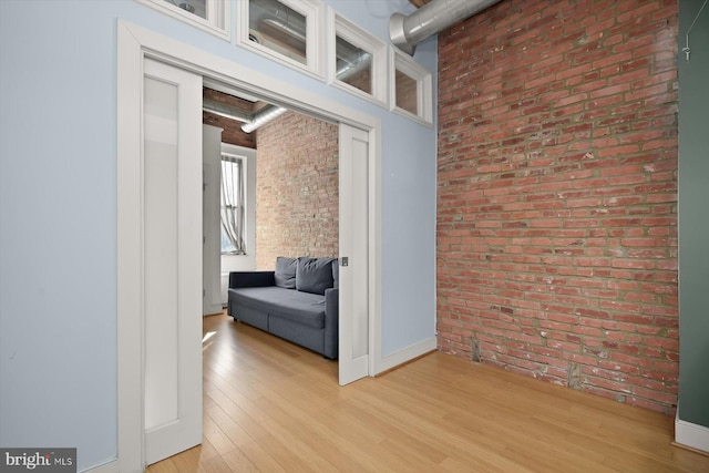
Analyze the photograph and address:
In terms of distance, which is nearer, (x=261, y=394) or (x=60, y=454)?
(x=60, y=454)

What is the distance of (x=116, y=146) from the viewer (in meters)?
1.63

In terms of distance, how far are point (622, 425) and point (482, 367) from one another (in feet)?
3.76

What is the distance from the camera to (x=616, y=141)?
2.54 metres

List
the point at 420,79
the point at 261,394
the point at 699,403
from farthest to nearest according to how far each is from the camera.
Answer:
the point at 420,79 > the point at 261,394 > the point at 699,403

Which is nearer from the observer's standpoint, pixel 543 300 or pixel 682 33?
pixel 682 33

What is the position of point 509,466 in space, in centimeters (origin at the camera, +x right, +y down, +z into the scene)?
(85, 126, 177)

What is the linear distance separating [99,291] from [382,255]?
2126mm

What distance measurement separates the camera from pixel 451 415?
90.4 inches

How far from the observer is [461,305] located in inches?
136

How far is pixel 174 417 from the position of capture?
188 centimetres

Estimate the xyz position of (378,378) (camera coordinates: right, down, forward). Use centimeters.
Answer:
(22, 129, 294)

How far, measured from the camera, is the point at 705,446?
6.18 feet

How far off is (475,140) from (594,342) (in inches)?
82.8

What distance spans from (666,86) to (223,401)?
13.2 feet

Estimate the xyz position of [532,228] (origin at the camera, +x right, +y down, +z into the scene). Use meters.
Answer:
(1.62, -0.07, 2.96)

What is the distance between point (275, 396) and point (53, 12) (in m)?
2.64

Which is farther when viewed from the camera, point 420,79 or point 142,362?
point 420,79

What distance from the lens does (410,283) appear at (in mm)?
3375

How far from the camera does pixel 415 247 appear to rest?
135 inches

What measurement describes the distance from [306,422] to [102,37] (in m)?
2.49

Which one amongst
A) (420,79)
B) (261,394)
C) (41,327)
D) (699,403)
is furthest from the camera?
(420,79)

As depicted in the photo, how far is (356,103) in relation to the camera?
283 centimetres
